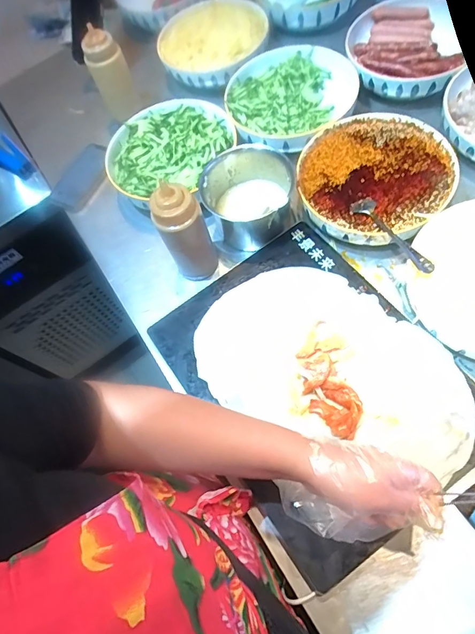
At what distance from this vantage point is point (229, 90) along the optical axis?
2.446 feet

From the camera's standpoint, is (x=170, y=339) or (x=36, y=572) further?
(x=170, y=339)

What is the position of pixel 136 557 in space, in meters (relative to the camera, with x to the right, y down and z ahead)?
(-0.052, 0.124, 0.207)

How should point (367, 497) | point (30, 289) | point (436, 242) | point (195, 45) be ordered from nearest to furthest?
point (367, 497) < point (436, 242) < point (195, 45) < point (30, 289)

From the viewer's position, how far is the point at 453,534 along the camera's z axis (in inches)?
24.54

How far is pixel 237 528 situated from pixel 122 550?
0.830 feet

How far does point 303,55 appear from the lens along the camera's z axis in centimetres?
77.1

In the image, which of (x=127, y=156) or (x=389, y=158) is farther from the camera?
(x=127, y=156)

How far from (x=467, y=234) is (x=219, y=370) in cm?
37.5

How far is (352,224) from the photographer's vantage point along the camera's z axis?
0.588 m

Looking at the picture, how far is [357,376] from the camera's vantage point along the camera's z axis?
52.6 cm

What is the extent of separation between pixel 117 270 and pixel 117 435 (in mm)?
393

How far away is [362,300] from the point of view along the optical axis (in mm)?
568

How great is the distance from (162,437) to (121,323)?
91.6 cm

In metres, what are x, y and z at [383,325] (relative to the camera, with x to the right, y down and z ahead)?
(0.198, 0.012, 0.547)

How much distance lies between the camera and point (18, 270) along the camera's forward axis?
87.8cm

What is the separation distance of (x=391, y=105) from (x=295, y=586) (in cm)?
79.4

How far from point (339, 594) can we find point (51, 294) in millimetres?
860

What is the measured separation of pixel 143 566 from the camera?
20.7 centimetres

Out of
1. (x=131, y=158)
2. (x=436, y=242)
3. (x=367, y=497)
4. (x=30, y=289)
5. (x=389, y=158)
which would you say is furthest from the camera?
(x=30, y=289)

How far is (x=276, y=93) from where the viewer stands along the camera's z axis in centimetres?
75.7

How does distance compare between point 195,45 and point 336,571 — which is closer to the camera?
point 336,571

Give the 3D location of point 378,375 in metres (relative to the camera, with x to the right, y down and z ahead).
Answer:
(0.183, 0.075, 0.521)
